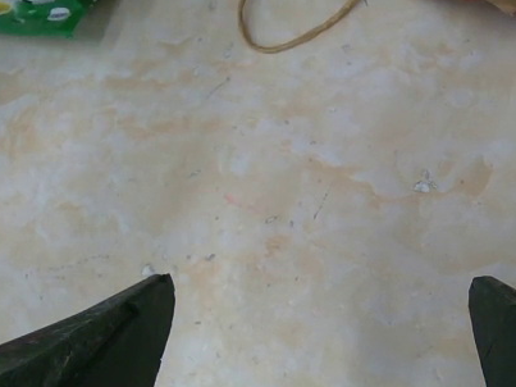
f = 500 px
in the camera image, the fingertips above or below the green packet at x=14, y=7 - below
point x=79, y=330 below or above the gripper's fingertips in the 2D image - below
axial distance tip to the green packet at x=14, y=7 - 26 centimeters
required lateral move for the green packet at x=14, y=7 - left
